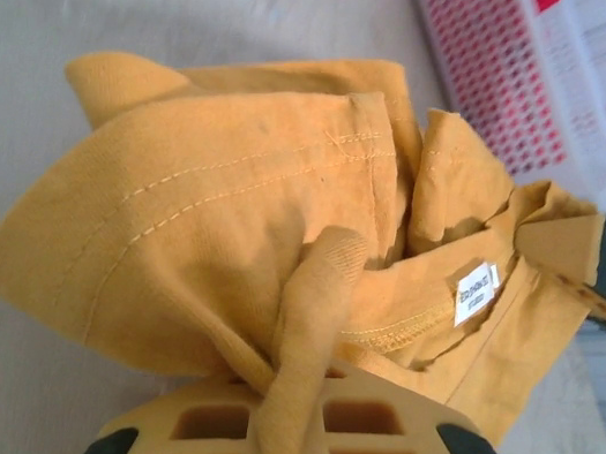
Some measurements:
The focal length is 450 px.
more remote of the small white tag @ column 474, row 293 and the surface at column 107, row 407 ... The small white tag @ column 474, row 293.
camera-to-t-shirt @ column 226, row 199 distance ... 8.3cm.
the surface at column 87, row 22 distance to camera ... 18.6cm.
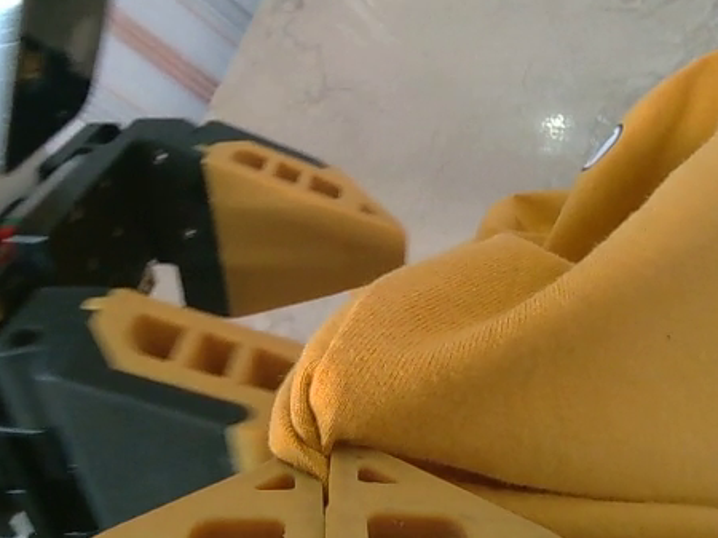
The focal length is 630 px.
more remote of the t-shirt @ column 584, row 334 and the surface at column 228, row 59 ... The surface at column 228, row 59.
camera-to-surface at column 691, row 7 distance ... 38.4cm.
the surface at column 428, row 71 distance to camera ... 51.4cm.
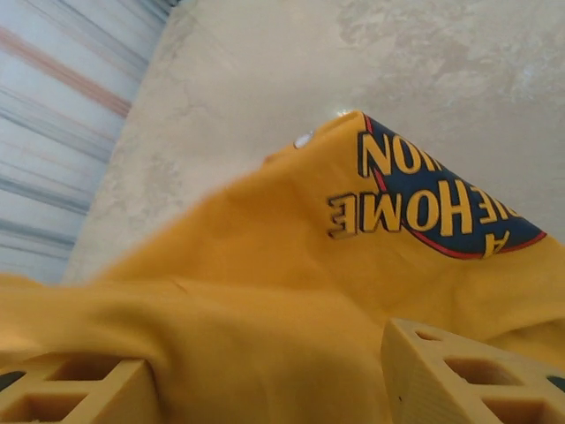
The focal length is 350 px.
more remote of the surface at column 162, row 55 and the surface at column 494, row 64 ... The surface at column 162, row 55.
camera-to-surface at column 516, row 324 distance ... 19.5cm.
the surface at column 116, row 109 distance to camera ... 72.6cm.
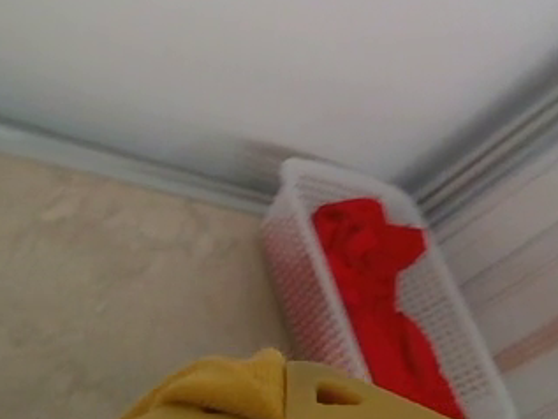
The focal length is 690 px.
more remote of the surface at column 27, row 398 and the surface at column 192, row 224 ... The surface at column 192, row 224.
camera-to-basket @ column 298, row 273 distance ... 78.2cm.
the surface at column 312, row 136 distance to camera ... 94.8cm.
